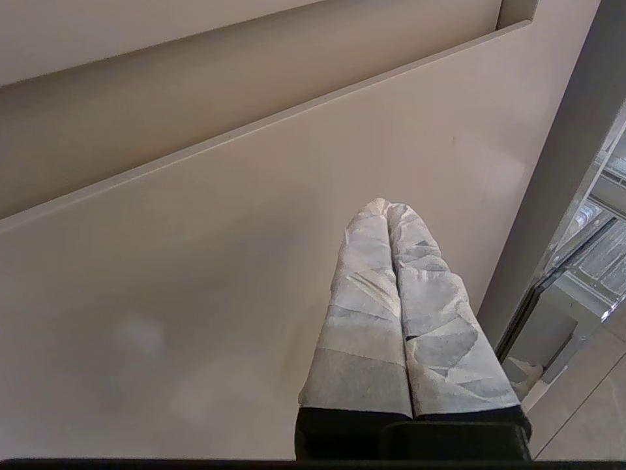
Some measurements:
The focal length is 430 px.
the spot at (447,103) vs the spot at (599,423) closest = spot at (447,103)
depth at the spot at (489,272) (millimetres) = 485
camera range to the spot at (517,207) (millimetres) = 424
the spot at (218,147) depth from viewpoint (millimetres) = 173
